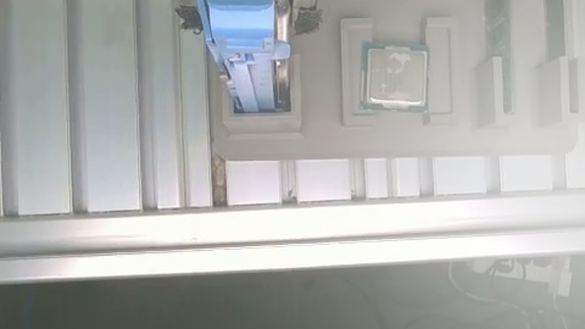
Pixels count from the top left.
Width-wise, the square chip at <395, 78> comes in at 3.7 centimetres.
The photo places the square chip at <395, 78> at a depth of 25.9 centimetres.
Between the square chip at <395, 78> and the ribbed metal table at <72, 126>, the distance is 18.4 centimetres.
